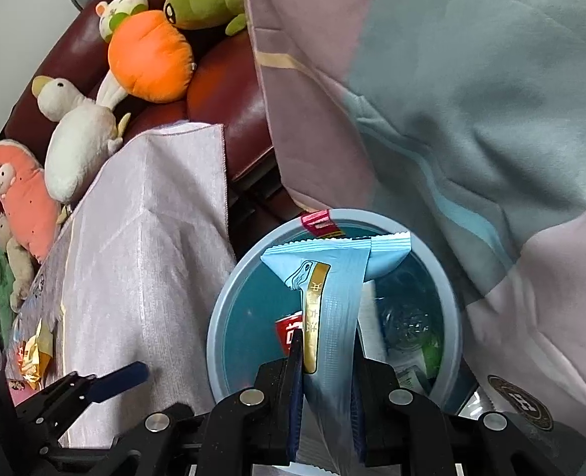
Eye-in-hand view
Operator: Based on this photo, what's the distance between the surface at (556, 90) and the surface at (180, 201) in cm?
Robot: approx. 41.8 cm
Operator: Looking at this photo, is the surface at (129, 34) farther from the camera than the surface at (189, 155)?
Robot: yes
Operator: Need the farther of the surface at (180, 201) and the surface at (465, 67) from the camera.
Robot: the surface at (180, 201)
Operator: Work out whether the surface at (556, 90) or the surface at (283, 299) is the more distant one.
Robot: the surface at (283, 299)
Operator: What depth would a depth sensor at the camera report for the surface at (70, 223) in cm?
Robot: approx. 54.2 cm
